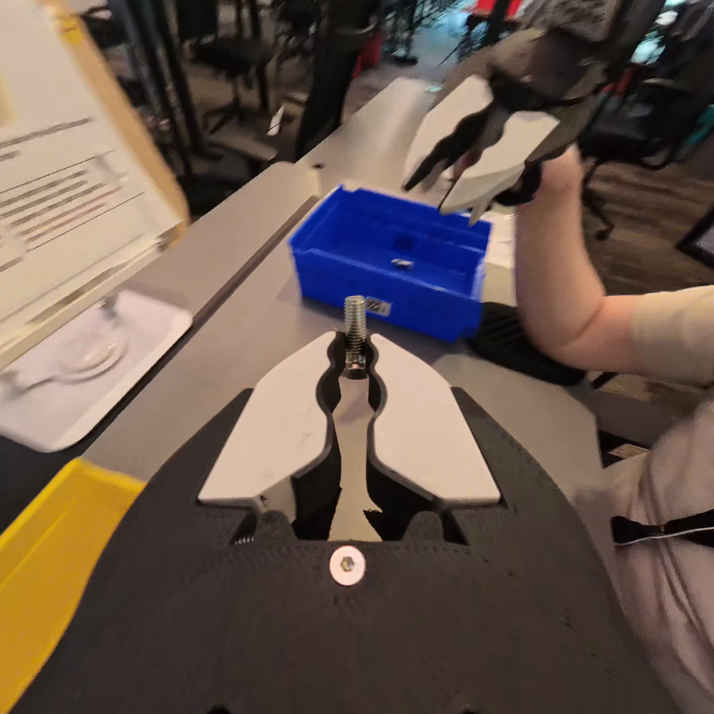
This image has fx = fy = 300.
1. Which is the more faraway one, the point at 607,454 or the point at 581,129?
point at 607,454
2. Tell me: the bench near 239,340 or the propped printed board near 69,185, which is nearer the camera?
propped printed board
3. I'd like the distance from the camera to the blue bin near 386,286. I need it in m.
0.420
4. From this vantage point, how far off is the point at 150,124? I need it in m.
2.519
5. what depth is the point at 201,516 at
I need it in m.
0.061
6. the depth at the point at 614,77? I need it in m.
1.426
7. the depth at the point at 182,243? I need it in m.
0.556
